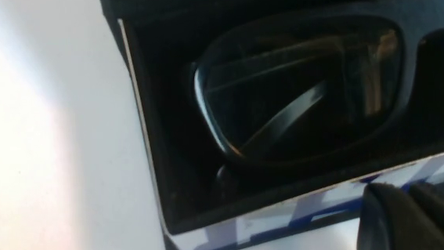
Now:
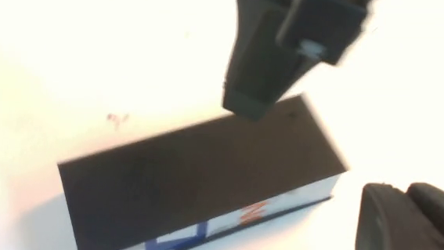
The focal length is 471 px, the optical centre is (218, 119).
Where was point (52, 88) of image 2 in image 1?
out of view
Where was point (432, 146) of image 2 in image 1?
out of view
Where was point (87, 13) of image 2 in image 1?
out of view
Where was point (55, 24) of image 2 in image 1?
out of view
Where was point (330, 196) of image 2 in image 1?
out of view
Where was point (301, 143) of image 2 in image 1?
out of view
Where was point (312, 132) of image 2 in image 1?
out of view
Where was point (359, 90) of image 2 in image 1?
out of view
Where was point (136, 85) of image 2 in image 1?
out of view
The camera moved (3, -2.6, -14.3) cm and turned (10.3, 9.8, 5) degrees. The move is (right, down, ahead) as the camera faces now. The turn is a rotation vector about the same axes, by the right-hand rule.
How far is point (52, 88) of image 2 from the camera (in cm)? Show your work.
Same point in image 1: out of view, so can't triangulate
Estimated depth ~ 35.6 cm
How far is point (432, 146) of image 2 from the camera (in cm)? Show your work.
Same point in image 1: out of view, so can't triangulate
Estimated depth ~ 33.7 cm
